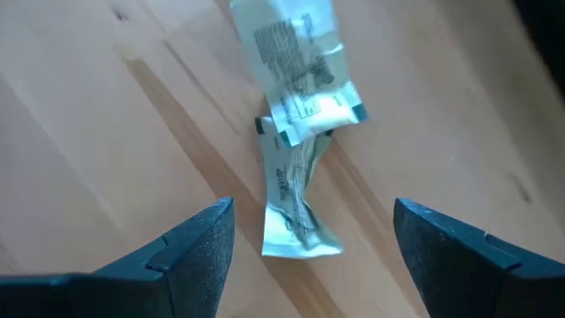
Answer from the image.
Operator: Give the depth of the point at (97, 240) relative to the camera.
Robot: Roughly 133 mm.
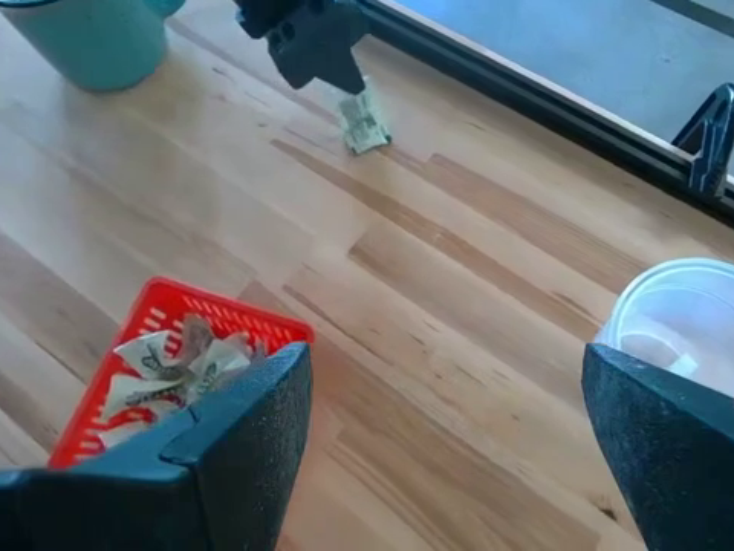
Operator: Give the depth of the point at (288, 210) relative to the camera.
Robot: Roughly 396 mm.
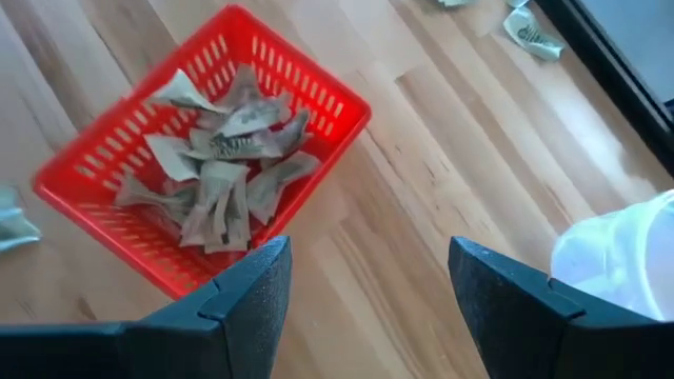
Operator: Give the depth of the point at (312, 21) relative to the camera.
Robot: Roughly 287 mm.
